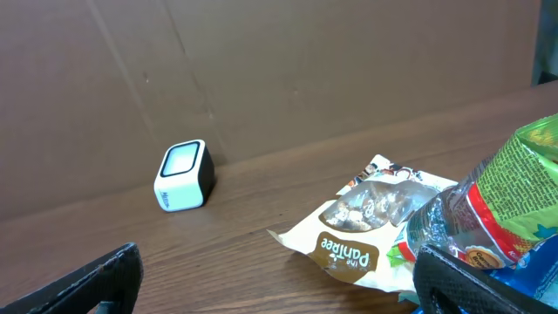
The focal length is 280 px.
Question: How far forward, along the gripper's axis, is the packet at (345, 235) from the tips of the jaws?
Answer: 17 cm.

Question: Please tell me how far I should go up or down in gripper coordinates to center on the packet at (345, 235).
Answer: 13 cm down.

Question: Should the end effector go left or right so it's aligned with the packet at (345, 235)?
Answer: Right.

